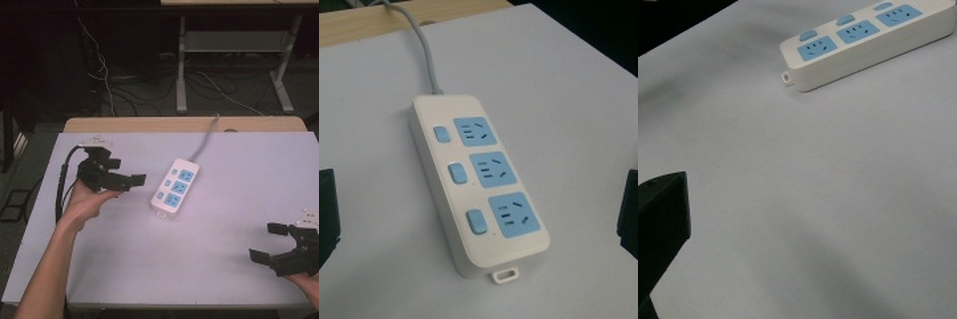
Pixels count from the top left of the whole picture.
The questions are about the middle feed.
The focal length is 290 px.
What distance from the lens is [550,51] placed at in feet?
1.56

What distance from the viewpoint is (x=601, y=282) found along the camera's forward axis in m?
0.25

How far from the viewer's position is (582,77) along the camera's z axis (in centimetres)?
45.9

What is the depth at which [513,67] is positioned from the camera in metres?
0.41

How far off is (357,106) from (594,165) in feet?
0.87

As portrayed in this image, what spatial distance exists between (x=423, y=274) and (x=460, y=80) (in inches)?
9.17

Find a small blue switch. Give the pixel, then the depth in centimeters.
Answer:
(459, 174), 22.6 centimeters

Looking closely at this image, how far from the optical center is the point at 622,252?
27.9 cm

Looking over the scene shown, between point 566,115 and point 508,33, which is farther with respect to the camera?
point 508,33

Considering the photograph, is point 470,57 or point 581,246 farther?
point 470,57

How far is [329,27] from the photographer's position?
0.36 meters

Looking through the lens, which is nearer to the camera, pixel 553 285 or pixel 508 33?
pixel 553 285

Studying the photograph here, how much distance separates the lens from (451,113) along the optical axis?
26.8cm

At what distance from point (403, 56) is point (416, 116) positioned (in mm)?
127

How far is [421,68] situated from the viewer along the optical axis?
1.114 ft

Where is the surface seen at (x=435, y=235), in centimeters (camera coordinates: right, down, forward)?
(-3.4, 5.9, 22.1)

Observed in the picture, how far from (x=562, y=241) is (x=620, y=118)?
0.787ft

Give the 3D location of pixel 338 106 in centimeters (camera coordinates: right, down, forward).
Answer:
(-13.3, -5.0, 26.2)
